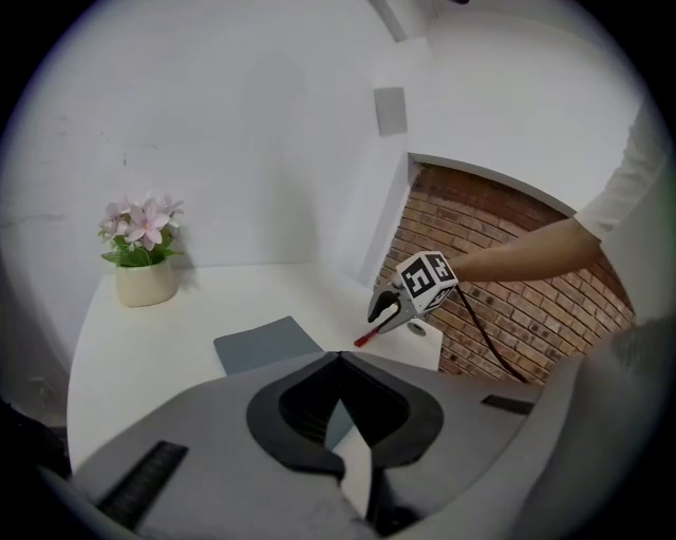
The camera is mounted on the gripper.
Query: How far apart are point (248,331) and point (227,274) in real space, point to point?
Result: About 25.2 cm.
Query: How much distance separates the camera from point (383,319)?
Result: About 47.8 cm.
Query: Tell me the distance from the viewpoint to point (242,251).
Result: About 47.7 cm.
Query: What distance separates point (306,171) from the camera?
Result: About 52.4 cm.
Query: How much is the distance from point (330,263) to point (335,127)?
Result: About 63.7 cm.
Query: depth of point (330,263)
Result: About 85.0 cm.
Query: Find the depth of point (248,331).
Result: About 24.6 cm.
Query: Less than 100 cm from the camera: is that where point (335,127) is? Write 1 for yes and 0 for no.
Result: 1
